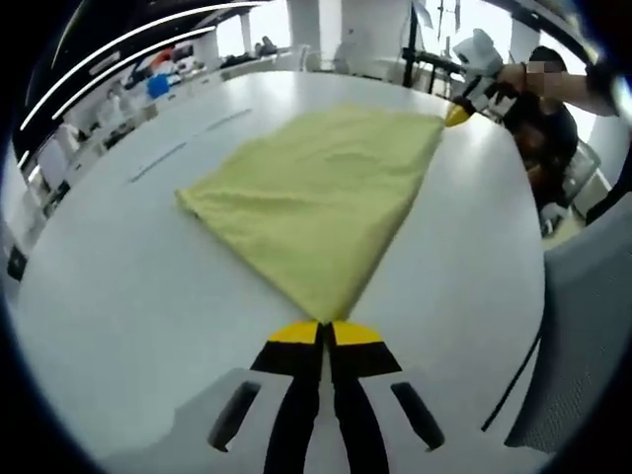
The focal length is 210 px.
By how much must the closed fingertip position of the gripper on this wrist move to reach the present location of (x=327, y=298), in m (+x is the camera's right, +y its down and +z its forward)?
(0.005, -0.009, 0.004)

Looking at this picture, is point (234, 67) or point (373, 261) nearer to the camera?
point (373, 261)

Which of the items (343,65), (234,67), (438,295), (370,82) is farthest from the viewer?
(343,65)

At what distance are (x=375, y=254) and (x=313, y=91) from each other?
1.551ft

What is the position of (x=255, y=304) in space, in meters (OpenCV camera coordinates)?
(-0.046, 0.047, 0.129)

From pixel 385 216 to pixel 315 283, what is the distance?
83mm

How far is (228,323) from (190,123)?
475mm

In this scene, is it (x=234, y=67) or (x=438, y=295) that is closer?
(x=438, y=295)

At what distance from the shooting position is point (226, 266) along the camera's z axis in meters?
0.148

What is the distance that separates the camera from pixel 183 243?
161mm

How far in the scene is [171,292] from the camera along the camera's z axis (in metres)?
0.131

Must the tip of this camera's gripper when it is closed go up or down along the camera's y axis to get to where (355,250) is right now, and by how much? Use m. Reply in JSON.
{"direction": "up", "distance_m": 0.038}

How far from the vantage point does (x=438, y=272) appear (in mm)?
139

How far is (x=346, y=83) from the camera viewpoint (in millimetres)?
505

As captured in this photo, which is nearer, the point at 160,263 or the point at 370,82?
the point at 160,263

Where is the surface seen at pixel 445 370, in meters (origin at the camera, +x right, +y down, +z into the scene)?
(0.077, 0.087, 0.095)

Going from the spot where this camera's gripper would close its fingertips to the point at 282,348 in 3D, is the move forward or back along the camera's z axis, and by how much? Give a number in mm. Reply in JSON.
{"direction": "back", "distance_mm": 42}

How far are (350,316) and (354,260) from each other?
41mm

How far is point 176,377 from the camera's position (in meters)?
0.091

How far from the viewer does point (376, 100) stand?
1.277 feet

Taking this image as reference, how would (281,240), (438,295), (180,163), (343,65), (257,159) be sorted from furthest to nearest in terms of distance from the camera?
(343,65) > (180,163) > (257,159) > (281,240) > (438,295)

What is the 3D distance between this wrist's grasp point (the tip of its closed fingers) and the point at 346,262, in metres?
0.041

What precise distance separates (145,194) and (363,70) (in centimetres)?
514.0

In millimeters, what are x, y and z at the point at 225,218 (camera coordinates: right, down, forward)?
(-87, -13, 172)

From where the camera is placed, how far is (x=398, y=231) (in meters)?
0.164

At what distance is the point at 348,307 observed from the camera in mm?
126

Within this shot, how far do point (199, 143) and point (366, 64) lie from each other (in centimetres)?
500.6
